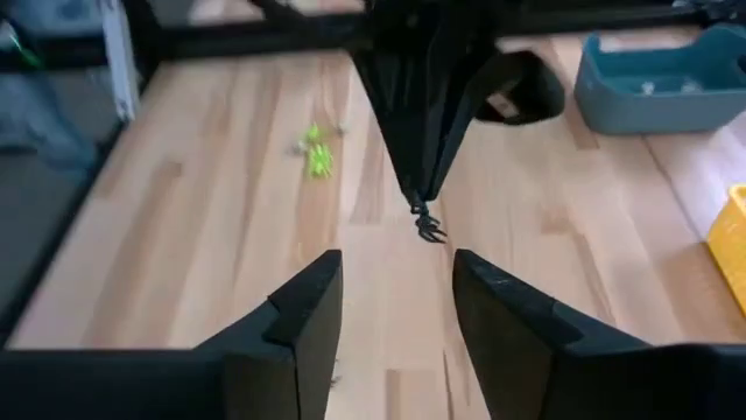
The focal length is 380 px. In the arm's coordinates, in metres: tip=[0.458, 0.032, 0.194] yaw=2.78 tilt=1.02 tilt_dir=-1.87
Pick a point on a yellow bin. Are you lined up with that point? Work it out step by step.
Yellow bin: at (726, 238)
Where the gripper would land if lowered vertically: (414, 406)
Error right in the image ≈ 0.245 m
Error up in the image ≈ 0.106 m
Image right, in the arm's axes = (cos(yaw), sin(yaw)) = (cos(2.78), sin(2.78)) = (-0.935, 0.354)
Image up, in the arm's axes = (-sin(yaw), cos(yaw)) = (-0.354, -0.935)
Move = error right × image right + error up × image up = 0.245 × (-0.935, 0.354) + 0.106 × (-0.354, -0.935) = (-0.267, -0.012) m
Target = tip + move = (0.458, 0.032) + (-0.267, -0.012) = (0.191, 0.020) m
Length of the move = √((-0.267)² + (-0.012)²) = 0.267 m
Lined up (within 0.02 m)? 0.267 ≥ 0.02, so no
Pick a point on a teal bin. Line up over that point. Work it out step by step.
Teal bin: at (695, 95)
Where the gripper would land if lowered vertically: (414, 406)
Error right in the image ≈ 0.265 m
Error up in the image ≈ 0.232 m
Image right, in the arm's axes = (cos(yaw), sin(yaw)) = (cos(2.78), sin(2.78)) = (-0.935, 0.354)
Image up, in the arm's axes = (-sin(yaw), cos(yaw)) = (-0.354, -0.935)
Move = error right × image right + error up × image up = 0.265 × (-0.935, 0.354) + 0.232 × (-0.354, -0.935) = (-0.330, -0.123) m
Target = tip + move = (0.458, 0.032) + (-0.330, -0.123) = (0.128, -0.091) m
Length of the move = √((-0.330)² + (-0.123)²) = 0.352 m
Lined up before the move (within 0.02 m)? 0.352 ≥ 0.02, so no
